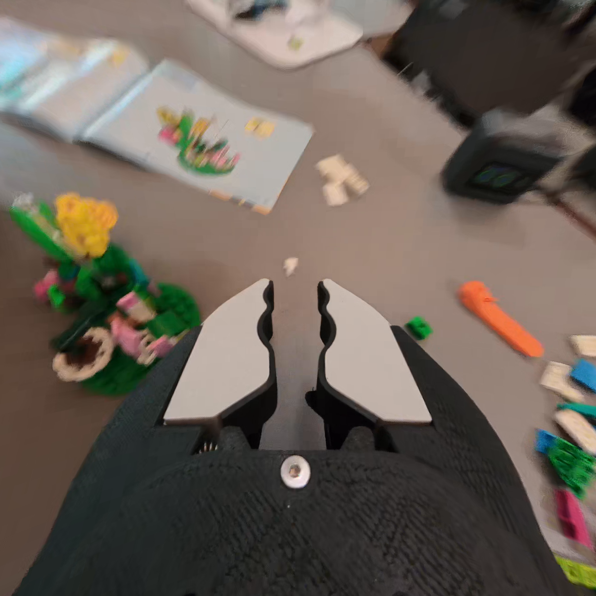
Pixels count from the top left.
Given point (27, 207) and point (489, 278), the farther one from the lens is point (489, 278).
In camera coordinates, point (56, 1) has a depth of thirty-two centimetres.
Along the camera's viewing axis, point (408, 240) is twenty-three centimetres out.
The distance between the camera and point (258, 163) comes out to twenty-five centimetres.
Straight-line distance, point (258, 163) to point (56, 1): thirty-seven centimetres.
In this photo, of point (205, 250) and point (196, 482), the one closer to the camera is point (196, 482).
Measured point to point, point (196, 482) and point (205, 250) are eighteen centimetres apart.
Going straight from point (27, 207) to point (489, 278) covers thirty-one centimetres.
